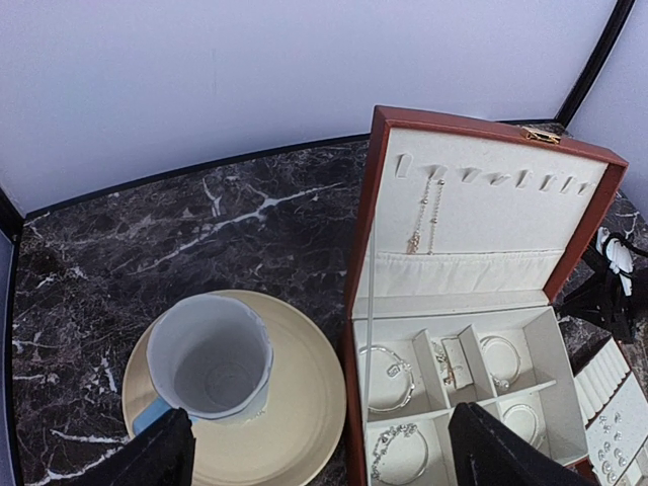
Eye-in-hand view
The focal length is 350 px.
In the end effector's frame, what displacement reaches the beige saucer located at (281, 448)? Give it in centimeters. Round it. Write numbers in words.
left three centimetres, down eighteen centimetres, forward eleven centimetres

Looking at this frame, how far are the fingertips from the mug located at (210, 348)? Give it in centimeters. Round it. Write numbers in words.
twenty centimetres

Is the box located at (480, 213) right of the gripper or left of it?
right

Along the gripper's axis, how far is the box located at (480, 213) ahead of the jaws? Give it in centimeters. Round it. Write numbers in words.
eighteen centimetres

